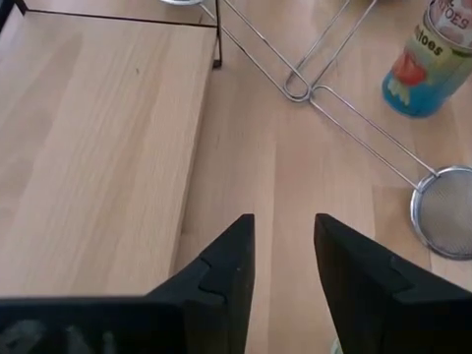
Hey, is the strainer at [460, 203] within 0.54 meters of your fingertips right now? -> yes
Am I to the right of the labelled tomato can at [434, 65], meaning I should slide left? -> no
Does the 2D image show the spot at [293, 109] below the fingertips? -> no
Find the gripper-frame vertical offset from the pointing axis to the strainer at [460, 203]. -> down: 0.061 meters
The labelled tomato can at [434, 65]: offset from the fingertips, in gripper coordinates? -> right: 0.141 meters, up: 0.050 meters, forward: 0.198 meters
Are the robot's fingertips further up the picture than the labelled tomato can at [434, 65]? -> no
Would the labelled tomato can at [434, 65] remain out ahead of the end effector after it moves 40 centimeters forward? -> no
